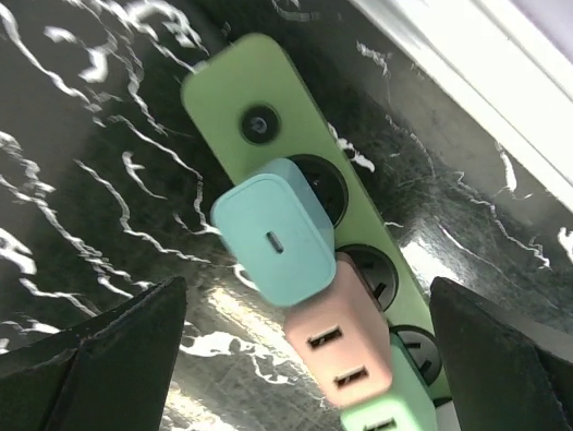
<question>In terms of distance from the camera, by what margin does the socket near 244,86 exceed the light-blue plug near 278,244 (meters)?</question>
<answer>About 0.036 m</answer>
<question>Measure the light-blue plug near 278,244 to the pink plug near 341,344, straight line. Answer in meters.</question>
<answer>About 0.040 m</answer>
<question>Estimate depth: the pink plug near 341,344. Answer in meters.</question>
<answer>About 0.141 m</answer>
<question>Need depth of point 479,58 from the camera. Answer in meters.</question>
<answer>About 0.187 m</answer>
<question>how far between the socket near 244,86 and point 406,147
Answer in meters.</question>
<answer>About 0.081 m</answer>
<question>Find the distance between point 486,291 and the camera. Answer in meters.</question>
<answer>About 0.213 m</answer>
